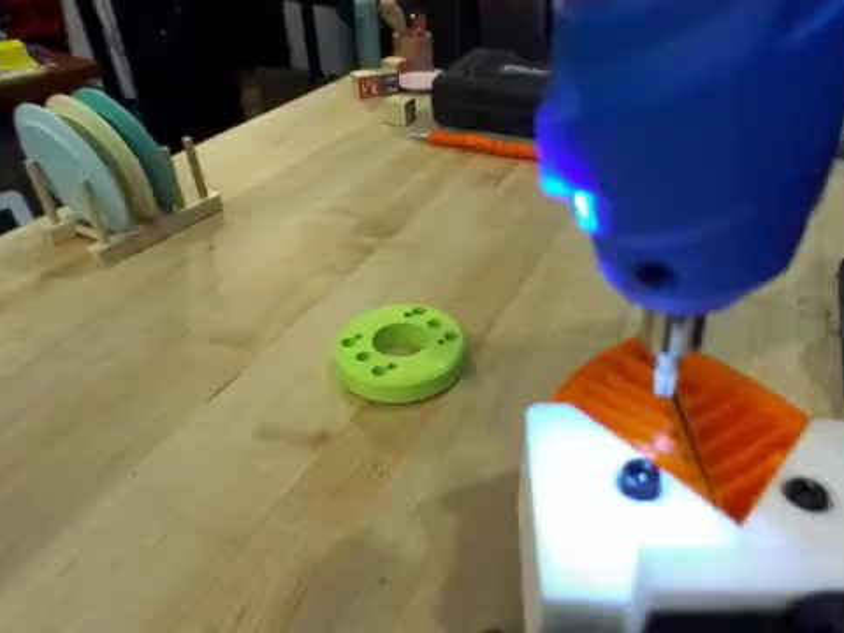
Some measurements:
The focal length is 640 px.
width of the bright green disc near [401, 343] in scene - 3 inches.
